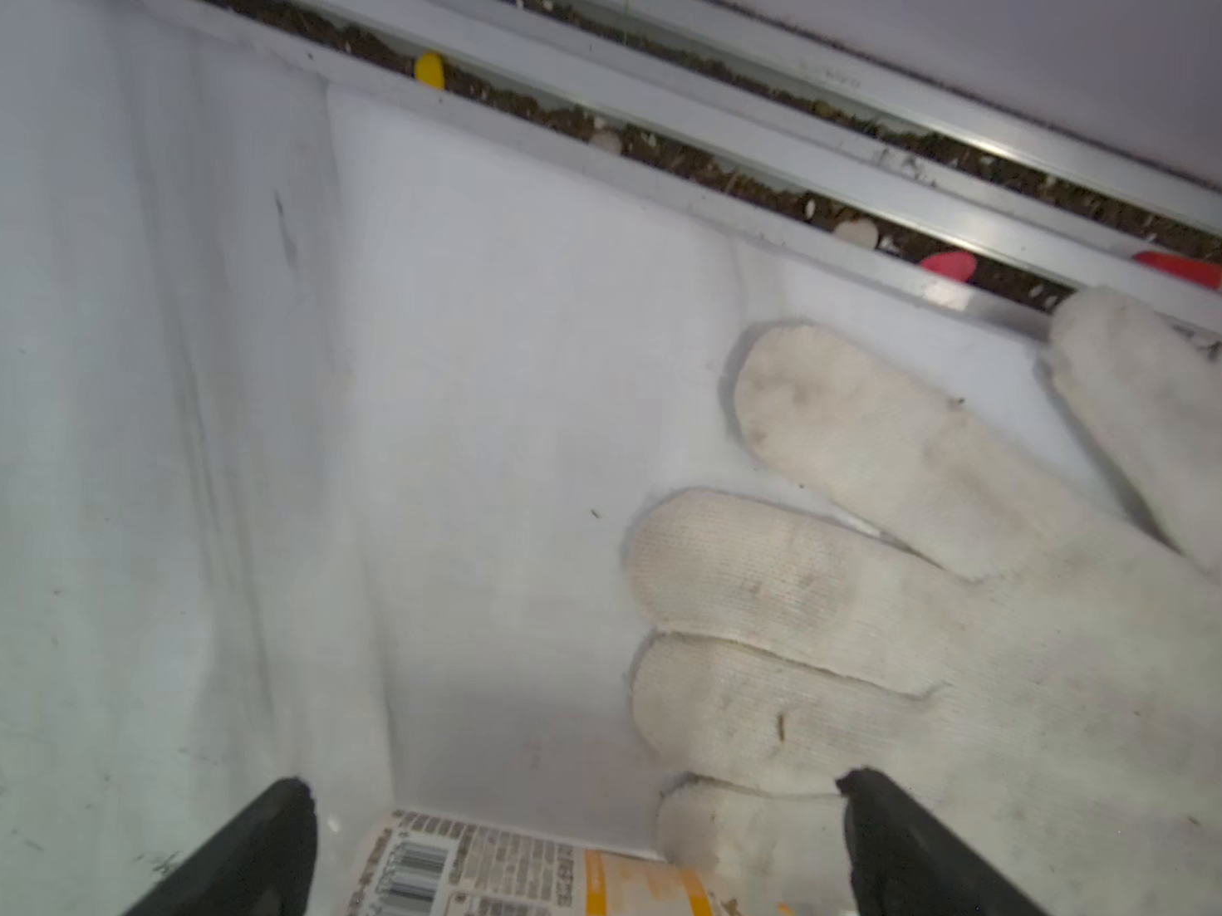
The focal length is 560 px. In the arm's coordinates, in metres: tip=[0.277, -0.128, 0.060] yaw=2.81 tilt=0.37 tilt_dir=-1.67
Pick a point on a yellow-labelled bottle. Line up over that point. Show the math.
Yellow-labelled bottle: pixel (518, 906)
Going straight down, the gripper lands at: (583, 674)
Offset right in the picture: about -0.010 m
Offset up in the picture: about -0.028 m
Picture right, in the arm's axes = (cos(yaw), sin(yaw)) = (cos(2.81), sin(2.81)) = (-0.946, 0.326)
Picture up, in the arm's axes = (-sin(yaw), cos(yaw)) = (-0.326, -0.946)
Move = offset right * picture right + offset up * picture up = -0.010 * (-0.946, 0.326) + (-0.028) * (-0.326, -0.946) = (0.019, 0.023) m
Target = tip + move = (0.277, -0.128) + (0.019, 0.023) = (0.296, -0.105) m
Length of the move = sqrt(0.019^2 + 0.023^2) = 0.030 m
Lined up before the move (within 0.02 m)? 0.030 >= 0.02, so no
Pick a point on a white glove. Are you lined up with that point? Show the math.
White glove: pixel (994, 646)
Going straight down, the gripper lands at: (583, 674)
Offset right in the picture: about 0.098 m
Offset up in the picture: about 0.010 m
Picture right, in the arm's axes = (cos(yaw), sin(yaw)) = (cos(2.81), sin(2.81)) = (-0.946, 0.326)
Picture up, in the arm's axes = (-sin(yaw), cos(yaw)) = (-0.326, -0.946)
Move = offset right * picture right + offset up * picture up = 0.098 * (-0.946, 0.326) + 0.010 * (-0.326, -0.946) = (-0.096, 0.022) m
Target = tip + move = (0.277, -0.128) + (-0.096, 0.022) = (0.181, -0.106) m
Length of the move = sqrt((-0.096)^2 + 0.022^2) = 0.098 m
Lined up (within 0.02 m)? 0.098 >= 0.02, so no
